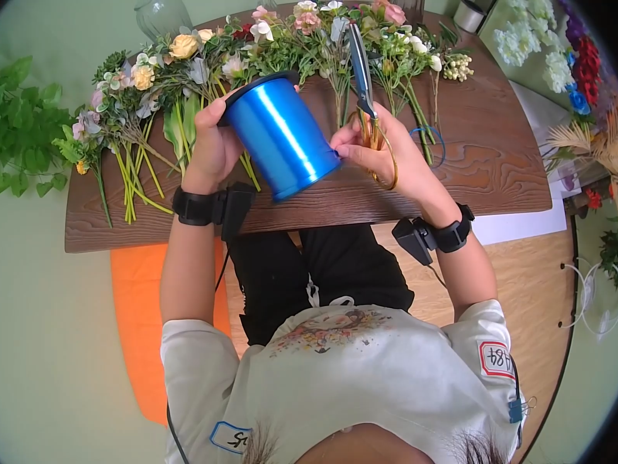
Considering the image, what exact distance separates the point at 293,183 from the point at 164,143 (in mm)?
344

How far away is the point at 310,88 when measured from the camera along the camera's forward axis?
0.36 meters

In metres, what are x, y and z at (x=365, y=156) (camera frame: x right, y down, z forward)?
(0.055, -0.072, 0.216)

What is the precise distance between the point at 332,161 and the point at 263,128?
0.219 ft

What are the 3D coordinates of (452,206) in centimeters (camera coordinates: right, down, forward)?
(15.5, -2.8, 22.2)

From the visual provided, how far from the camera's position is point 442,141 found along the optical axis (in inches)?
13.47

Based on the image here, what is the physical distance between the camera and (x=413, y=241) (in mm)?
264

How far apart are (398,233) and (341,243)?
24.4cm

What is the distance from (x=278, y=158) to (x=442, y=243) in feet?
0.65

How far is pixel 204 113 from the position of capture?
0.522ft

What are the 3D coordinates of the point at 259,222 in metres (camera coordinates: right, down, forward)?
(-0.071, -0.014, 0.341)

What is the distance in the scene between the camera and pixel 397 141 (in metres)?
0.20

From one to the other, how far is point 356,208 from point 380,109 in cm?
15.8

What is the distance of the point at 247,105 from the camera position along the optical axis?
0.590 feet

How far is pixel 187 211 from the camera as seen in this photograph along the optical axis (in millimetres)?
229

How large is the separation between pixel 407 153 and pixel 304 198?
0.574ft

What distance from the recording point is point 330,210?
0.34m

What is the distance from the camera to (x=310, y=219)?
0.34 meters
